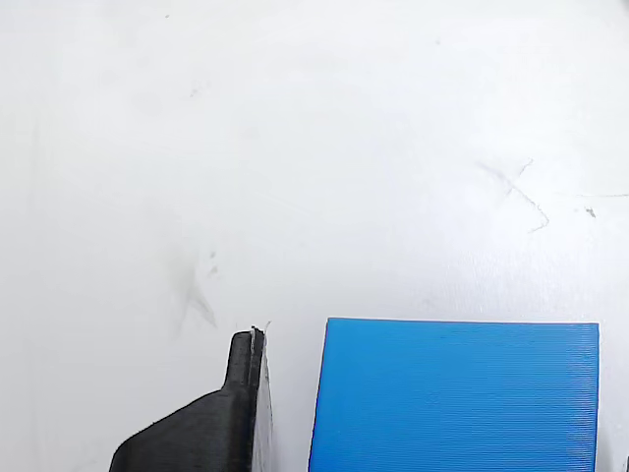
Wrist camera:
What's the camera's distance to the point at (53, 284)?
=> Approx. 207 millimeters
Estimate the camera's range to the point at (251, 116).
=> Approx. 220 millimeters
Which has the larger distance to the camera, the point at (21, 410) or the point at (22, 187)?
=> The point at (22, 187)
Who's farther from the camera here, the point at (390, 119) or the point at (11, 71)?
=> The point at (11, 71)
how far away is the point at (108, 232) from the camera in this shot
=> Approx. 211 millimeters
Estimate the real-world distance between the point at (53, 284) and the point at (390, 119).
=> Approx. 123 millimeters
